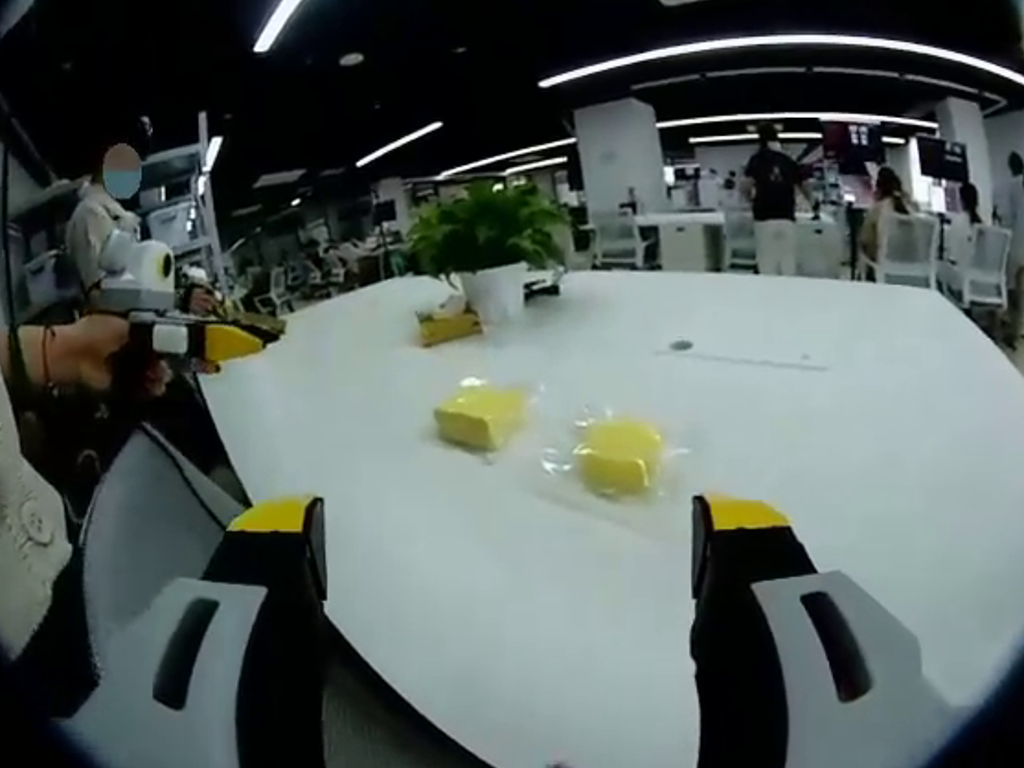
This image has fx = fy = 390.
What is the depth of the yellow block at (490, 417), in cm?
45.3
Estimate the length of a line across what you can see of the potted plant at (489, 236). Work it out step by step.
Actual span ≈ 27.1 cm
Opposite edges: (458, 275), (532, 184)
Apparent span = √((532 − 458)² + (275 − 184)²) = 117 px
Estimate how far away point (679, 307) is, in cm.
79.0
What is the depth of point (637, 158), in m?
5.23
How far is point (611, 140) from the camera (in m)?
5.30
